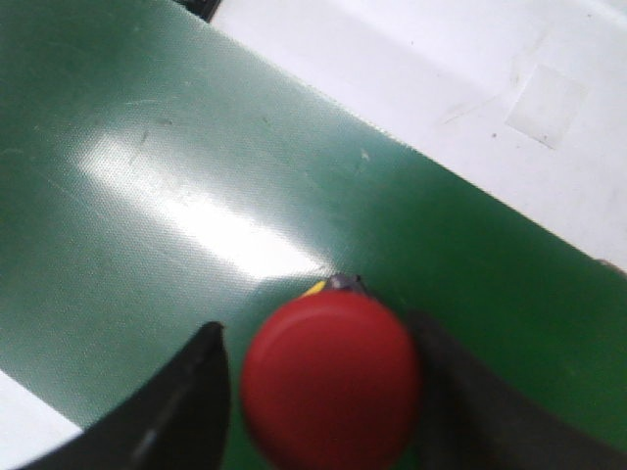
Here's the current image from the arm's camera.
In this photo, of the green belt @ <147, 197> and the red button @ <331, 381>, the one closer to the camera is the red button.
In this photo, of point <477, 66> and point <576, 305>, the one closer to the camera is point <576, 305>.
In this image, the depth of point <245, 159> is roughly 7.3 in.
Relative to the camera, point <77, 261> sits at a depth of 7.0 in.
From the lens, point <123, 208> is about 7.1 in away.
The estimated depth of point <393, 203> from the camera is 7.1 in.
